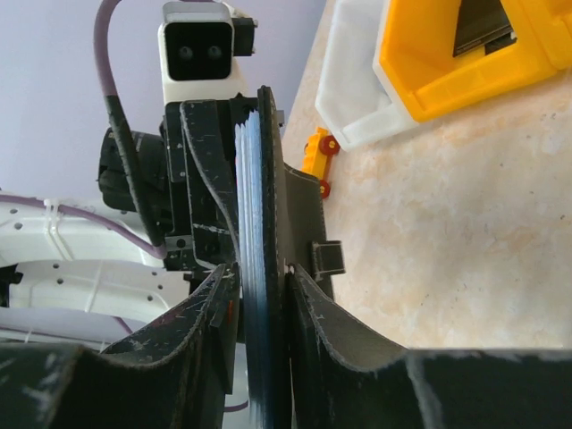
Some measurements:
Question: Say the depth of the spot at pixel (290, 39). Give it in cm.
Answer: 78.3 cm

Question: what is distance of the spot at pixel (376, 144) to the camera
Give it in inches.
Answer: 18.1 in

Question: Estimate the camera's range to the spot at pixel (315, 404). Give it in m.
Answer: 0.072 m

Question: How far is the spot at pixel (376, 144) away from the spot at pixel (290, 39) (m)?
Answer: 0.432 m

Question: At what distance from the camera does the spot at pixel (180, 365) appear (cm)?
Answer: 5.8 cm

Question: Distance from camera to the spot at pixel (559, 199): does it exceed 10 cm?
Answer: yes

